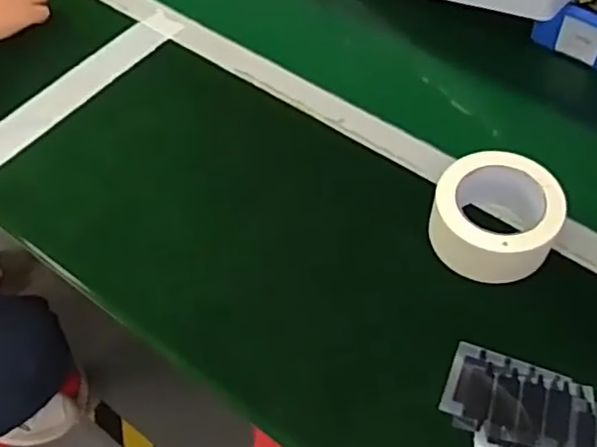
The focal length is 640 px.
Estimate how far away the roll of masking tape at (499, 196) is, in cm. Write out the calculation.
Opposite edges: (428, 218), (566, 218)
Actual size ≈ 12.5 cm
Size in the image = 566 - 428 = 138 px
Distance = focal length · actual size / size in the image = 640 · 12.5 / 138 = 58.0 cm
